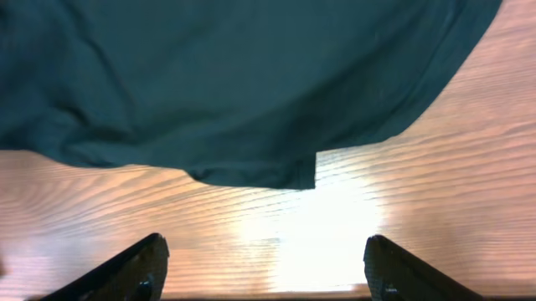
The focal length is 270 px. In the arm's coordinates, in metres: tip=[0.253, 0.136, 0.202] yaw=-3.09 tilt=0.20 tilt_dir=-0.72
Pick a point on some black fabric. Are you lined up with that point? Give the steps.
Black fabric: pixel (213, 88)
Going straight down, the gripper lands at: (294, 125)
Error right in the image ≈ -0.091 m
Error up in the image ≈ 0.039 m
Image right, in the arm's axes = (cos(yaw), sin(yaw)) = (cos(-3.09), sin(-3.09)) = (-0.999, -0.052)
Image up, in the arm's axes = (-sin(yaw), cos(yaw)) = (0.052, -0.999)
Move = error right · image right + error up · image up = -0.091 · (-0.999, -0.052) + 0.039 · (0.052, -0.999) = (0.093, -0.034) m
Goal = tip + move = (0.253, 0.136) + (0.093, -0.034) = (0.346, 0.102) m
Length of the move = √(0.093² + (-0.034)²) = 0.099 m
Lined up (within 0.02 m)? 0.099 ≥ 0.02, so no
